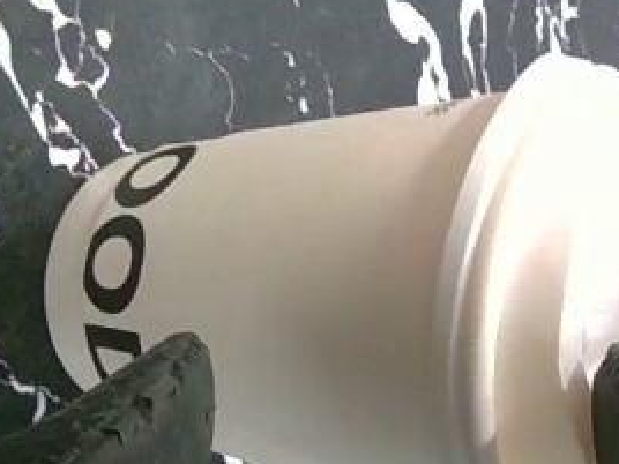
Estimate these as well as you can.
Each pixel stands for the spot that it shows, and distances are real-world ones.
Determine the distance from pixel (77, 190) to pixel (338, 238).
about 8.3 centimeters
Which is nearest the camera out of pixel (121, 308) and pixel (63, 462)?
pixel (63, 462)
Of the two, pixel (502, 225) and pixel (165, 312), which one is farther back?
pixel (165, 312)
